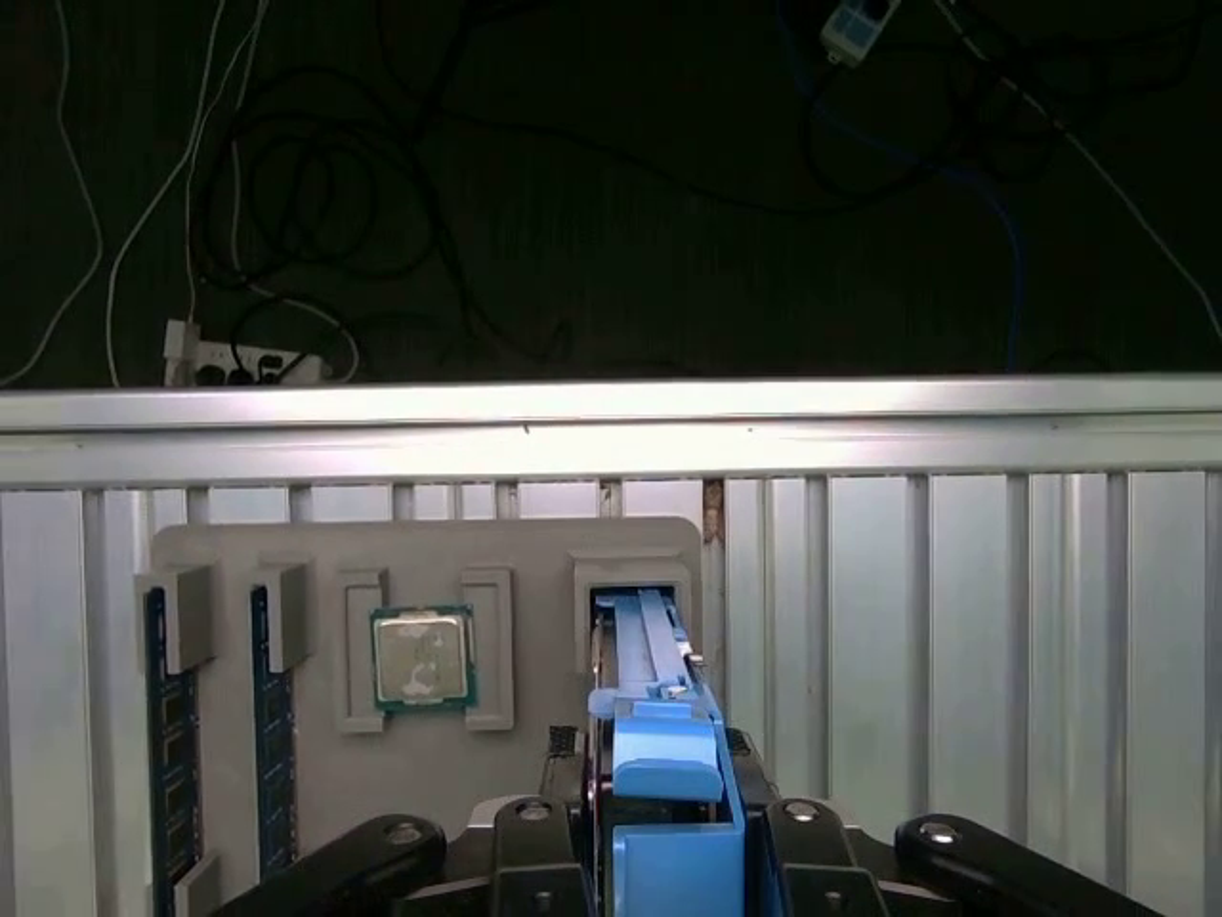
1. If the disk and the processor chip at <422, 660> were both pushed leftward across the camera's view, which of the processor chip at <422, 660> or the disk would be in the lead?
the processor chip
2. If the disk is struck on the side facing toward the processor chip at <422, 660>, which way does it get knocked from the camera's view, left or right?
right
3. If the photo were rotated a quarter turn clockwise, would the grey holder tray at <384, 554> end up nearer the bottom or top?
top
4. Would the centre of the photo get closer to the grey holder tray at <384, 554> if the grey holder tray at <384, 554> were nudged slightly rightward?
yes
